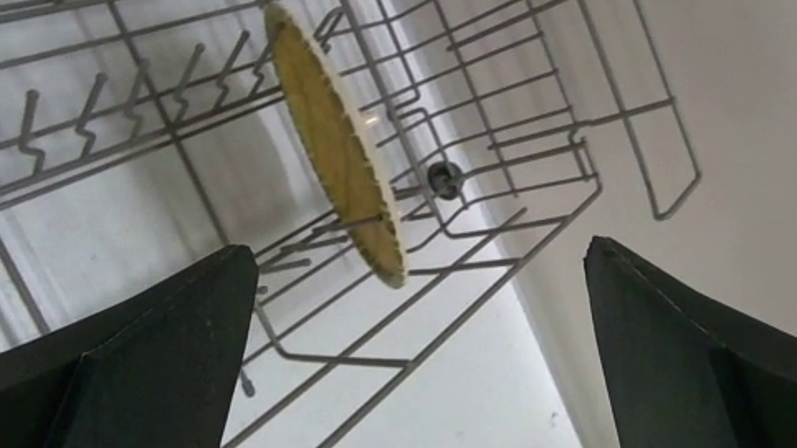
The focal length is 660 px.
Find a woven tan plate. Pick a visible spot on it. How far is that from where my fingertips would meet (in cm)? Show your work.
Where the fingertips would meet: at (419, 256), depth ≈ 14.9 cm
Woven tan plate: at (367, 184), depth ≈ 31.4 cm
Forward = object depth − fingertip depth = 31.4 − 14.9 = 16.5 cm
Right of the fingertips ≈ -3.1 cm
Down from the fingertips ≈ -1.3 cm
Distance = √(forward² + right² + down²) = √(16.5² + (-3.1)² + (-1.3)²) = 16.8 cm
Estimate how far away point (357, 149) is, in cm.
30.6
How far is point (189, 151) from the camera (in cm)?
43.3
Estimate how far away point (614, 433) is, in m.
0.680
